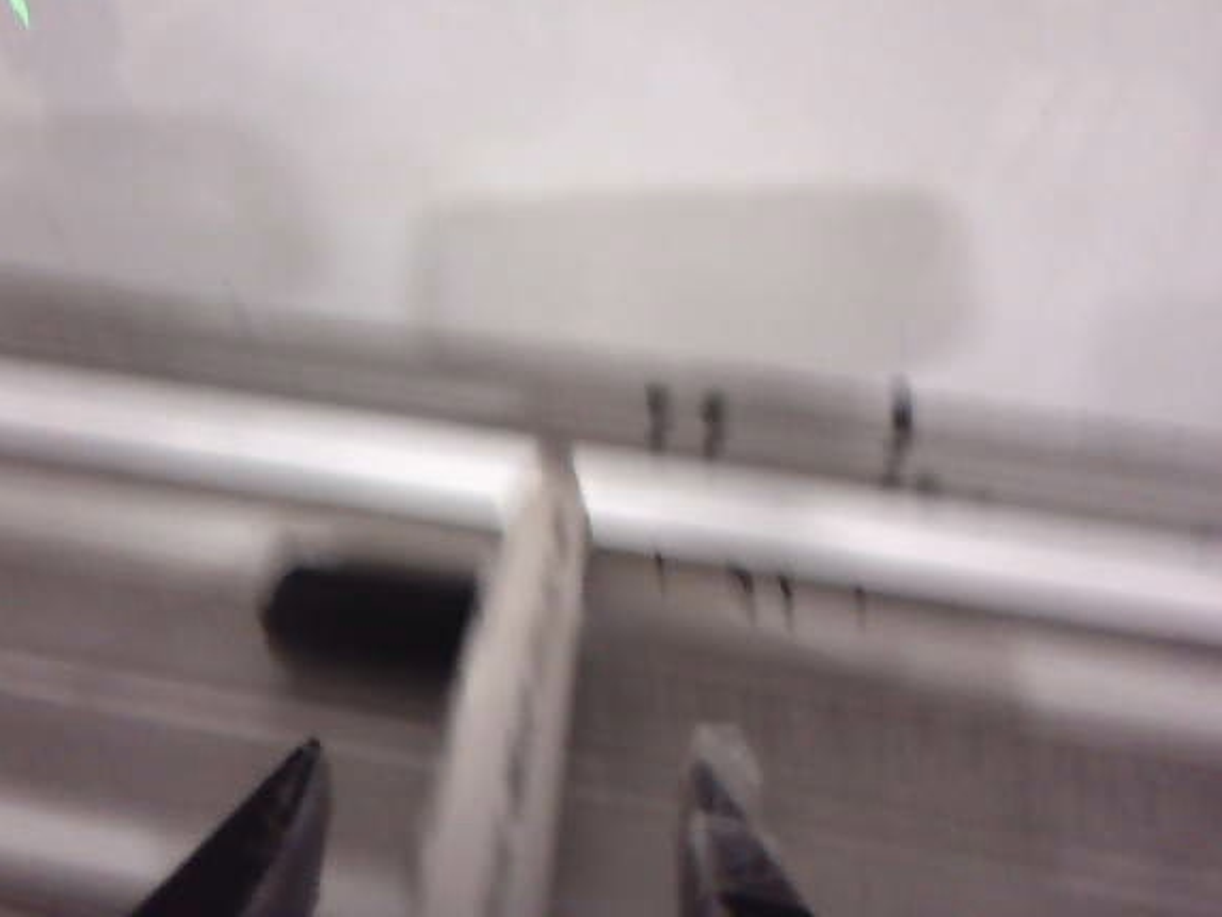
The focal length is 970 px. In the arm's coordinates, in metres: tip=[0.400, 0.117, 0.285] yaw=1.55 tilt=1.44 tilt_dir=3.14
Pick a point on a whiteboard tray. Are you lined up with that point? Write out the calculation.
Whiteboard tray: pixel (1003, 557)
Where the gripper would land if lowered vertically: (524, 897)
Error right in the picture: about 0.074 m
Error up in the picture: about 0.047 m
Picture right, in the arm's axes = (cos(yaw), sin(yaw)) = (cos(1.55), sin(1.55)) = (0.021, 1.000)
Picture up, in the arm's axes = (-sin(yaw), cos(yaw)) = (-1.000, 0.021)
Move = error right * picture right + error up * picture up = 0.074 * (0.021, 1.000) + 0.047 * (-1.000, 0.021) = (-0.045, 0.075) m
New position = tip + move = (0.400, 0.117) + (-0.045, 0.075) = (0.355, 0.192) m
Length of the move = sqrt((-0.045)^2 + 0.075^2) = 0.087 m
Lined up (within 0.02 m)? 0.087 >= 0.02, so no
